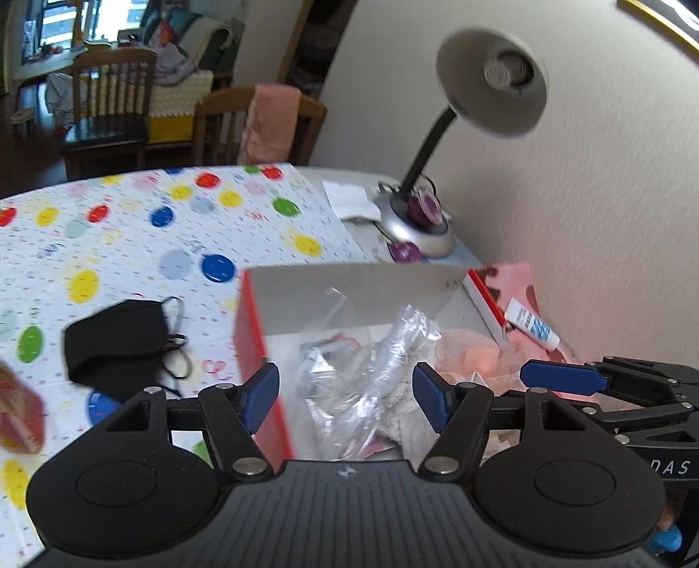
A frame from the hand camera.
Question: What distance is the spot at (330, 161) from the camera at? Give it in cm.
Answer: 105.4 cm

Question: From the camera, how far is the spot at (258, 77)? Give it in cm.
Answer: 169.5 cm

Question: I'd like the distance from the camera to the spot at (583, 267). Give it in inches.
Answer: 20.1 in

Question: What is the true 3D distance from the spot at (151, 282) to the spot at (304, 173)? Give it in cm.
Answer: 39.2 cm

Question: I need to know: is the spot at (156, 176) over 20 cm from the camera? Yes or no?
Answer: Yes

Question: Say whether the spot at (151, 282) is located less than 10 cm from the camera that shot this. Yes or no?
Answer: No

